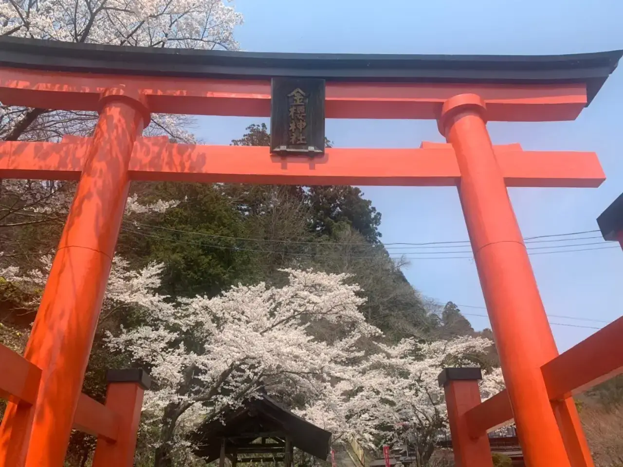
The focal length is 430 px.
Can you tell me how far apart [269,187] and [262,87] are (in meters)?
20.2

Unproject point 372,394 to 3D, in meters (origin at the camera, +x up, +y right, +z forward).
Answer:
(-4.20, 1.59, 11.18)

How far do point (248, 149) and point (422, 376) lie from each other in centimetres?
915

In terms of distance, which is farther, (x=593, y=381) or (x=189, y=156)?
(x=189, y=156)

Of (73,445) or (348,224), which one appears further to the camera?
(348,224)

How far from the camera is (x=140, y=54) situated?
13.0 ft

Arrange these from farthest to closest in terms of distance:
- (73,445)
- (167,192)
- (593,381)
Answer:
(167,192) → (73,445) → (593,381)

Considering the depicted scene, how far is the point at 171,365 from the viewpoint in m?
8.16

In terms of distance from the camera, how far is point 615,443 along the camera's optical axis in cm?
950

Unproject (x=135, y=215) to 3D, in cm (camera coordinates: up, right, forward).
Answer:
(58, -558, 1362)

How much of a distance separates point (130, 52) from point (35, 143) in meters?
1.16

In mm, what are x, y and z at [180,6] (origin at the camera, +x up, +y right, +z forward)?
(3892, -2244, 7348)

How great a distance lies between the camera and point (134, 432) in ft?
13.1

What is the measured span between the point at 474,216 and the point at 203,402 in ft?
23.8

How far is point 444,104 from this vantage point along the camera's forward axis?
412 cm

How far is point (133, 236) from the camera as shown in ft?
48.4

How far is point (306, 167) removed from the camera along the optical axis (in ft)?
12.4

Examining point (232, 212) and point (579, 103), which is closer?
point (579, 103)

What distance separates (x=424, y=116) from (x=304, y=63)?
4.27 ft

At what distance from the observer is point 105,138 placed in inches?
145

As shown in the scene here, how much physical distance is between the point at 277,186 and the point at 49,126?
1722cm

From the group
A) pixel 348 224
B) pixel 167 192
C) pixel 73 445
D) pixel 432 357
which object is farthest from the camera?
pixel 348 224

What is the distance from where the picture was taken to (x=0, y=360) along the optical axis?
228 cm
